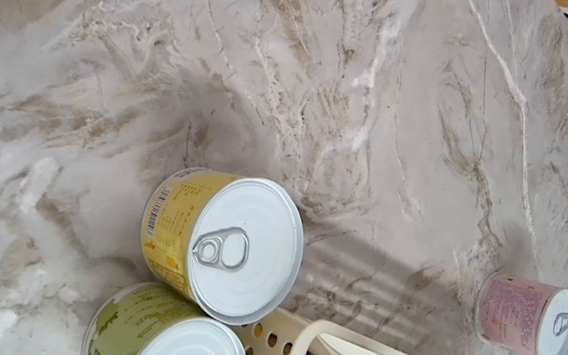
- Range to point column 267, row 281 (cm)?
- Approximately 25.5 centimeters
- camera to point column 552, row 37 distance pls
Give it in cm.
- Approximately 56.3 centimeters
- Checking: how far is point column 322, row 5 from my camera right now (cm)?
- Approximately 34.1 centimeters
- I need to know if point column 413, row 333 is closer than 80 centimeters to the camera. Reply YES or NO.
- YES
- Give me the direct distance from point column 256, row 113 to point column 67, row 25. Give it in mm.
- Approximately 132 millimeters
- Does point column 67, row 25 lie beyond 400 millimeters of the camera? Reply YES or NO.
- NO
